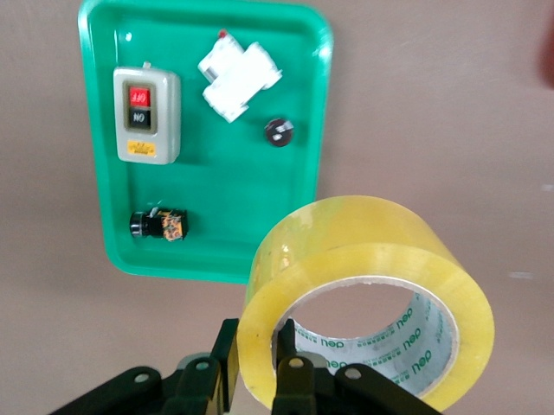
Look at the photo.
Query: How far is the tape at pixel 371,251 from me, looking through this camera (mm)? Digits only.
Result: 123
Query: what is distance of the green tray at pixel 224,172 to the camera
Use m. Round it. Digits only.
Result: 0.42
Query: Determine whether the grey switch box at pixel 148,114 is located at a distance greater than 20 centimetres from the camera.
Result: Yes.
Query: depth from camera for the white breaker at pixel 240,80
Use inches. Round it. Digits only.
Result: 14
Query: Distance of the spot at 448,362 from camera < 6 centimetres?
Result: No.
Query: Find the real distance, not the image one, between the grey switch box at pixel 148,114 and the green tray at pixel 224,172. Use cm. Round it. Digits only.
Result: 11
